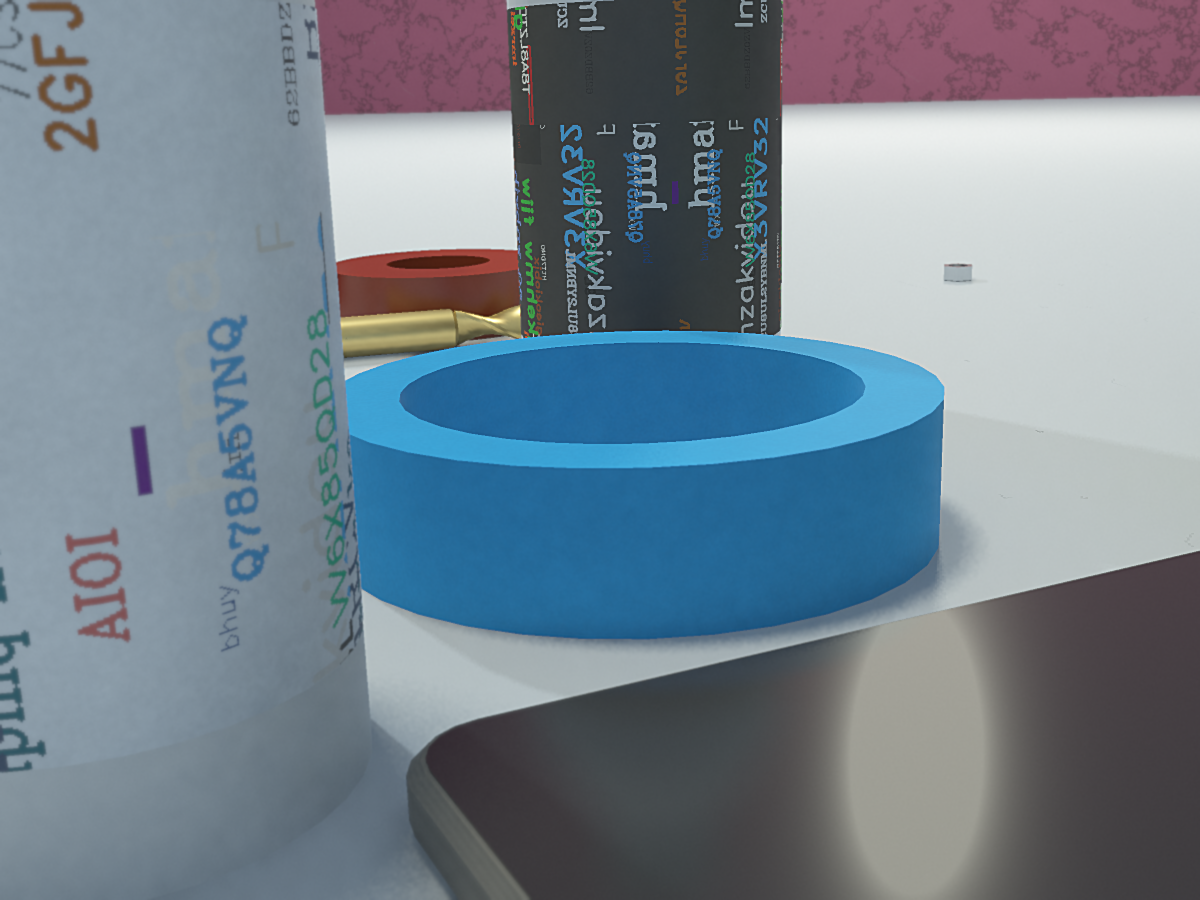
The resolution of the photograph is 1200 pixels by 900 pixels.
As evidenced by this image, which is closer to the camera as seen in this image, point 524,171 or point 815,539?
point 815,539

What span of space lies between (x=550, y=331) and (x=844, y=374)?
9.1cm

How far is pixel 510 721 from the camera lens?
14.8 cm

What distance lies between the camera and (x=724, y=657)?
7.18 inches

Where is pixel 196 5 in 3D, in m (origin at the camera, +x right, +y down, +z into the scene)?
(-0.034, -0.038, 0.119)

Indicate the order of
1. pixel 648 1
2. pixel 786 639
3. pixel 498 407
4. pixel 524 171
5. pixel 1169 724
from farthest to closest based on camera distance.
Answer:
pixel 524 171 > pixel 648 1 > pixel 498 407 > pixel 786 639 > pixel 1169 724

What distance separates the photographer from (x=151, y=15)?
11.6 cm

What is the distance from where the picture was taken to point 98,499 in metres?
0.12

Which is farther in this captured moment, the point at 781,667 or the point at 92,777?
the point at 781,667

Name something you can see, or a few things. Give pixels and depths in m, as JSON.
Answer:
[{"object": "nut", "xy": [957, 272], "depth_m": 0.489}]

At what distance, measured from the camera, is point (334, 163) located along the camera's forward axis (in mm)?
1325

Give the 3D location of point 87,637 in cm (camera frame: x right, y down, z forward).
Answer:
(-4.5, 1.7, 12.4)

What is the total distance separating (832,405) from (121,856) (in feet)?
0.50

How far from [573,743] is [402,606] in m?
0.07

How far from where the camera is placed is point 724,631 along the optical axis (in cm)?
19.0

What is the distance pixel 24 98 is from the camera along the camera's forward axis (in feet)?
0.37

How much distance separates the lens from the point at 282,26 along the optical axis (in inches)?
5.08

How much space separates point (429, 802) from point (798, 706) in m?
0.04
